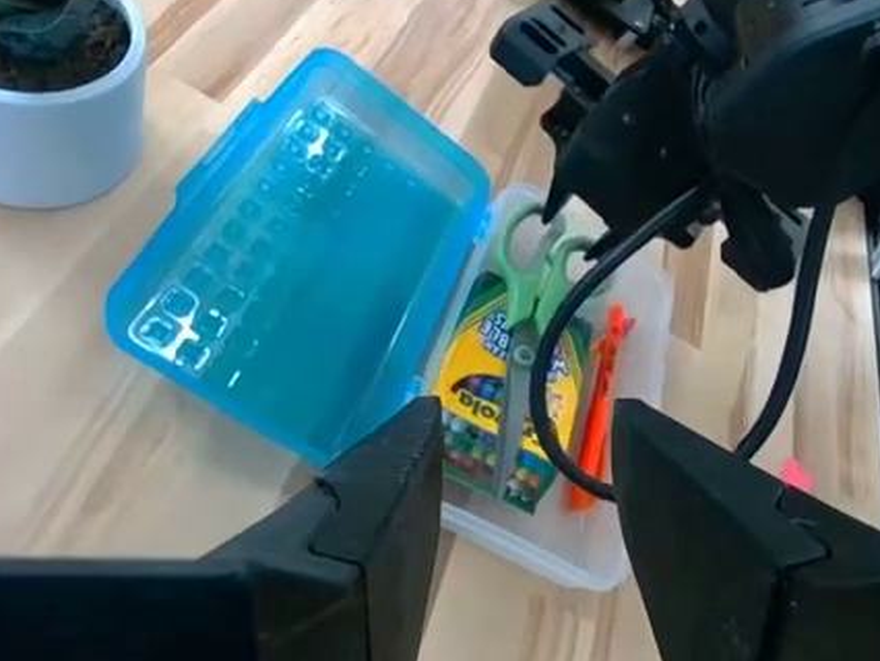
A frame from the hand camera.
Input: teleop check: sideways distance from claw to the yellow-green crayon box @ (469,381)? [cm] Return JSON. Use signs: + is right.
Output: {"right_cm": -1.5}
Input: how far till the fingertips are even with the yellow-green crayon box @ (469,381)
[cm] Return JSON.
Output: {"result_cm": 20.7}
